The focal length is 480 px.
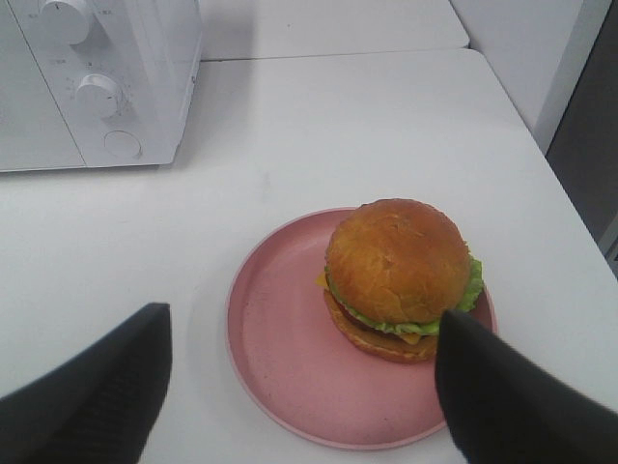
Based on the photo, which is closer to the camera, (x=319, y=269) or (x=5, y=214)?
(x=319, y=269)

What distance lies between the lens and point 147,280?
423 millimetres

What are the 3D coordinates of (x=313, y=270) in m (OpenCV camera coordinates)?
(0.003, 0.047, 0.413)

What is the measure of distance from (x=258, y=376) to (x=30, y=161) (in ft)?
1.140

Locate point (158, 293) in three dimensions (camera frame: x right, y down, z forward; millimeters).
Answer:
(-129, 67, 413)

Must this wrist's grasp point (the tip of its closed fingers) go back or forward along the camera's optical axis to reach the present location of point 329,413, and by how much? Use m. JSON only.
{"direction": "forward", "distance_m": 0.208}

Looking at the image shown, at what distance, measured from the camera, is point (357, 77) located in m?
0.648

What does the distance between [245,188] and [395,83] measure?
264 millimetres

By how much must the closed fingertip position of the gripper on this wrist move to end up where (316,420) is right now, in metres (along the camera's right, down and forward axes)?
(0.004, 0.106, 0.204)

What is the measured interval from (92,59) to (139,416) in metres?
0.413

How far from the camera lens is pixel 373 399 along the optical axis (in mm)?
334

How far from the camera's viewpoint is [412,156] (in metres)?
0.530

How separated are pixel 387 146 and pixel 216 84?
0.256 m

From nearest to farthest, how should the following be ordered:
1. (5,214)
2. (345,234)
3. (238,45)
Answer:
(345,234)
(5,214)
(238,45)

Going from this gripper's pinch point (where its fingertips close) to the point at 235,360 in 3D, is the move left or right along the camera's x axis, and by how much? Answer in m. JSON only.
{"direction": "left", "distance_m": 0.053}

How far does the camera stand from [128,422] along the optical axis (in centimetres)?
8.8

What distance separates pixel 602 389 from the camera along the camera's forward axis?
1.119 ft

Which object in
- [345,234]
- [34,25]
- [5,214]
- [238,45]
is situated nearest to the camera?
[345,234]

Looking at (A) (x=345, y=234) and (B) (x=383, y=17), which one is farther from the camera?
(B) (x=383, y=17)

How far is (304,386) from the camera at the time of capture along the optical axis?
34.3 centimetres

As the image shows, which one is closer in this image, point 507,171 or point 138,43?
point 138,43

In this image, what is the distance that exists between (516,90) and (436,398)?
420 millimetres

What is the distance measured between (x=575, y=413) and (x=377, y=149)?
47.5cm

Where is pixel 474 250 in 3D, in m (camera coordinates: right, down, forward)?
(0.148, 0.032, 0.434)

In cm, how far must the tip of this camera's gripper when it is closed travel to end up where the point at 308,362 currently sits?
24.7

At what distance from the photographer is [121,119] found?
1.566ft

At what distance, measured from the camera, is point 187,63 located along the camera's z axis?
0.597 metres
